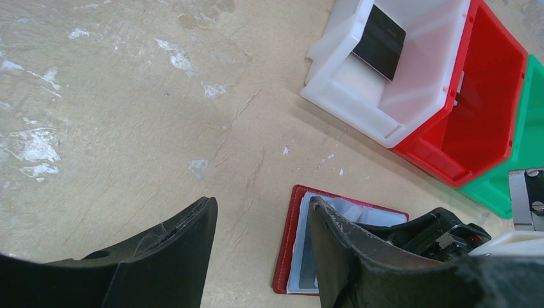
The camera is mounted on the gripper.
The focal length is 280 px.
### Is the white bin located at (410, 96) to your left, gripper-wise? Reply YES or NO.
NO

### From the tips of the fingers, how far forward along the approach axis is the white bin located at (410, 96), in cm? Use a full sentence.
Moving straight along its axis, the tool tip reaches the level of the white bin located at (410, 96) after 15.6 cm.

